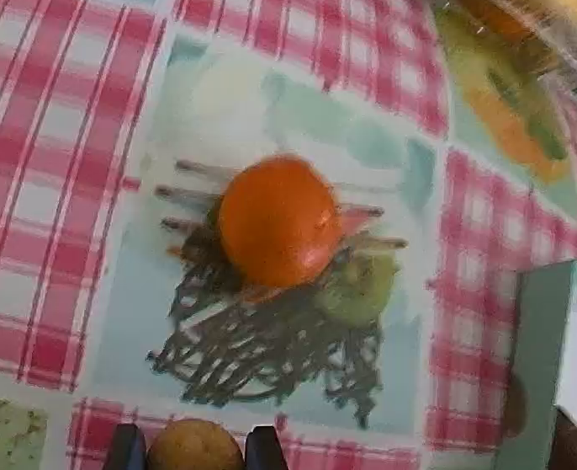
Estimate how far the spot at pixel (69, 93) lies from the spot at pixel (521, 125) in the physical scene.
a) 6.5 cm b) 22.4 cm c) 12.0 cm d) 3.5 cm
b

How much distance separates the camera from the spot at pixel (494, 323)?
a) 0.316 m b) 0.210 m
b

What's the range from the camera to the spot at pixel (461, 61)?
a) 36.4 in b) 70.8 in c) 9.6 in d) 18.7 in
c

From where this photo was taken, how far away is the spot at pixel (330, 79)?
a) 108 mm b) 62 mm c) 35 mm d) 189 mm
d

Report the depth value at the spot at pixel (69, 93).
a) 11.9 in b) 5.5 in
b

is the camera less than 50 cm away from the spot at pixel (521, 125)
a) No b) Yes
b

